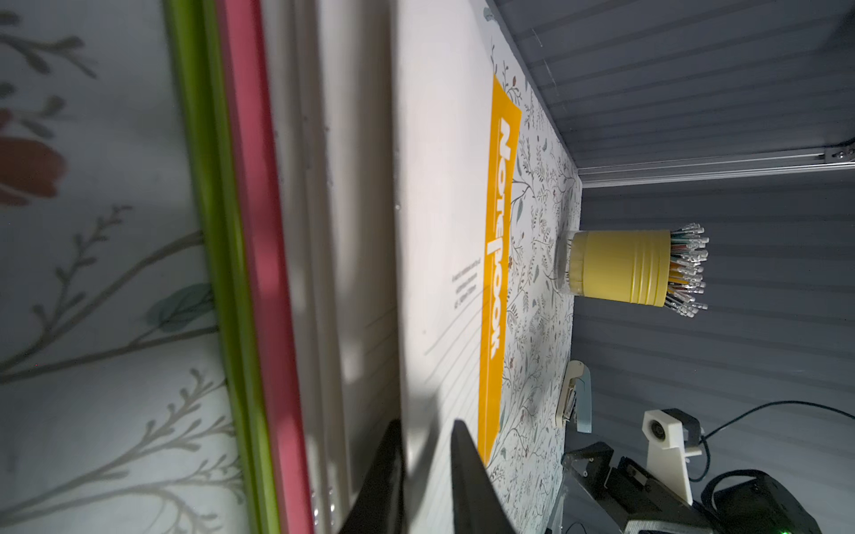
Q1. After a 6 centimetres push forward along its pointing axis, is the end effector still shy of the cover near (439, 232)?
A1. no

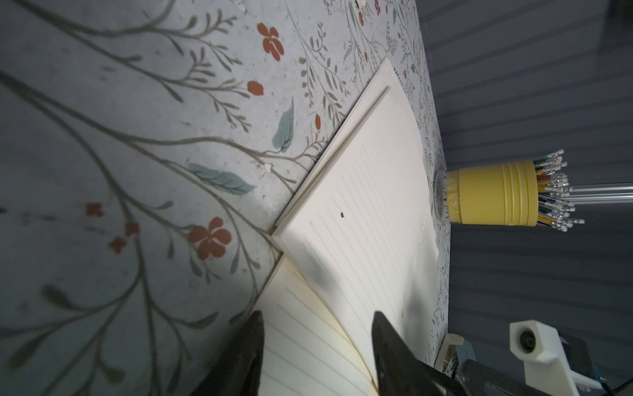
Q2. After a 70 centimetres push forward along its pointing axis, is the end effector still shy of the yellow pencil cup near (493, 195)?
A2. no

